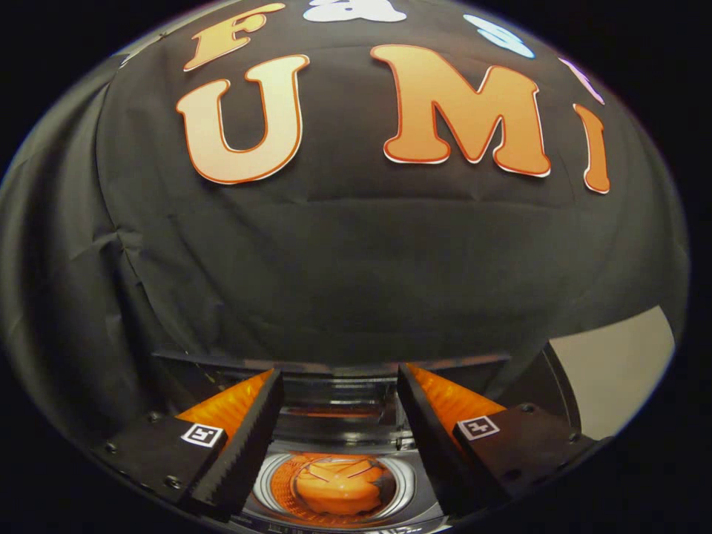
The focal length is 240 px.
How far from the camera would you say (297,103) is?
33.4 cm

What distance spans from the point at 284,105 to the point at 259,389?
497 millimetres

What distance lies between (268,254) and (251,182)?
199mm

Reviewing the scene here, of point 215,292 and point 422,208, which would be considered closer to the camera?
point 422,208

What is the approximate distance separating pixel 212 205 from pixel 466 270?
2.030 feet

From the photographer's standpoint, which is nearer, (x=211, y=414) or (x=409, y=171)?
(x=211, y=414)

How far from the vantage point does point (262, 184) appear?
0.439 m

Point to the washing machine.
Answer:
(339, 486)

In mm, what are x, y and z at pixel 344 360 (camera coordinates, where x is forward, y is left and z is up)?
(716, 33, -343)

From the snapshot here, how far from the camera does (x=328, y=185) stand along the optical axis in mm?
434

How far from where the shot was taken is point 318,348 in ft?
2.281

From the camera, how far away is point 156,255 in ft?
1.605

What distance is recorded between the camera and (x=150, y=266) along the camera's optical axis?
47.9 cm

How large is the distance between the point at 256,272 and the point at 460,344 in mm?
634

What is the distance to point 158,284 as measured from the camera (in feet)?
1.657

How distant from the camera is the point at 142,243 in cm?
45.1

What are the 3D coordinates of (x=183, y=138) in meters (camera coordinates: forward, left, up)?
(0.366, 0.398, 0.357)

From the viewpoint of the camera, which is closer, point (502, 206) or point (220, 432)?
point (220, 432)
